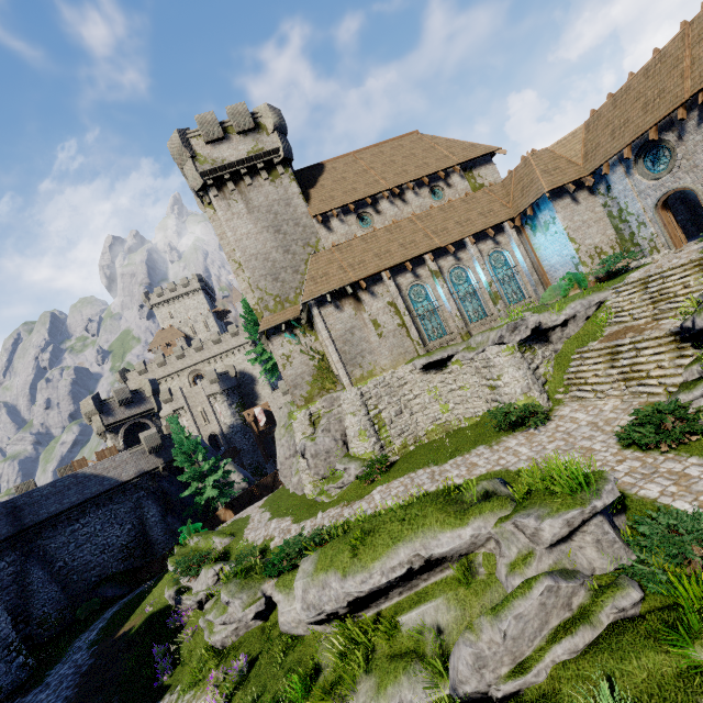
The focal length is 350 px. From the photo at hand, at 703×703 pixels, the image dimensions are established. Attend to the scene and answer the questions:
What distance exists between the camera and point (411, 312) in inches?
854

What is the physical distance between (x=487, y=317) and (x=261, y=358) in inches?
775

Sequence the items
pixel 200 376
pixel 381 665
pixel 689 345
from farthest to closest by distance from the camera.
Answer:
pixel 200 376 → pixel 689 345 → pixel 381 665

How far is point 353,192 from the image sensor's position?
2530cm

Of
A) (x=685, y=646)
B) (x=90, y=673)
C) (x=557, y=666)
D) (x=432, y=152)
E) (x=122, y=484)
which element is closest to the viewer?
(x=685, y=646)

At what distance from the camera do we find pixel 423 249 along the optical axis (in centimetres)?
2188

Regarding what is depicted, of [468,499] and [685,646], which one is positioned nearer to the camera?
[685,646]

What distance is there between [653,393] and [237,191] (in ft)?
82.3

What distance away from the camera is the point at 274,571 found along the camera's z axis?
13742 millimetres

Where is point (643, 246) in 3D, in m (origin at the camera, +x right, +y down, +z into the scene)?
(16.20, -5.83, 19.53)

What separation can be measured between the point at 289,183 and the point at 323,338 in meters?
11.8

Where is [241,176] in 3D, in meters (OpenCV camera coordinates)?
(-7.62, -12.09, 24.27)

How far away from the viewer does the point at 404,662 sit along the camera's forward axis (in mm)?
8109

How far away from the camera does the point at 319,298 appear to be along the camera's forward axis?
21.0 m

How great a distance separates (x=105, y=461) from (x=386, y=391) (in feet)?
89.9

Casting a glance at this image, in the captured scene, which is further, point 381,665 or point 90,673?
point 90,673

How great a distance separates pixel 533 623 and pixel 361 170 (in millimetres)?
28074

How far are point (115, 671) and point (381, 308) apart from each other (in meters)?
23.0

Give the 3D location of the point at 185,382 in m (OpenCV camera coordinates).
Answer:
(-26.54, 4.99, 56.06)

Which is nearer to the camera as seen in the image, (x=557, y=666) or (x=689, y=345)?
(x=557, y=666)

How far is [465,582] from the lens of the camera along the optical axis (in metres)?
8.46

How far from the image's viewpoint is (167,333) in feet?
220

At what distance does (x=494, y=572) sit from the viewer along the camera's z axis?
8328 millimetres
